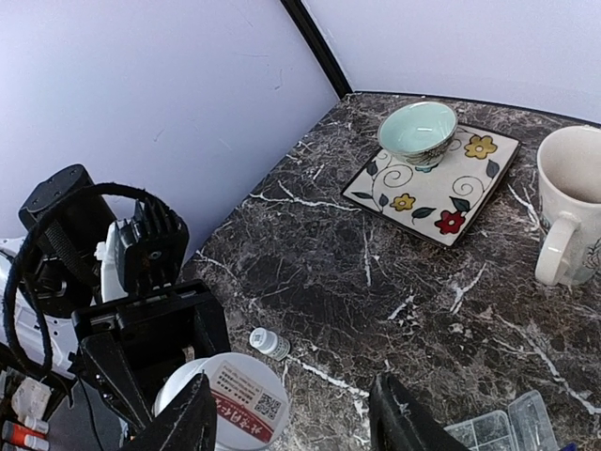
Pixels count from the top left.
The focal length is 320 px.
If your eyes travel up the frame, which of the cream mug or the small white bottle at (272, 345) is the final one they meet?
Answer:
The cream mug
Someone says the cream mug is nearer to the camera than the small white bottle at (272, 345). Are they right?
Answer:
Yes
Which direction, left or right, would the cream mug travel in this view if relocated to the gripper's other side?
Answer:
Left
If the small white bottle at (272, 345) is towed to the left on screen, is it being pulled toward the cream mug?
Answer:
No
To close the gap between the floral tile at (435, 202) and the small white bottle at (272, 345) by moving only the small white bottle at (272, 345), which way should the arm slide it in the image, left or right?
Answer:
Right
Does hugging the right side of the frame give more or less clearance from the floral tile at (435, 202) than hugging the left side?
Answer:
Less
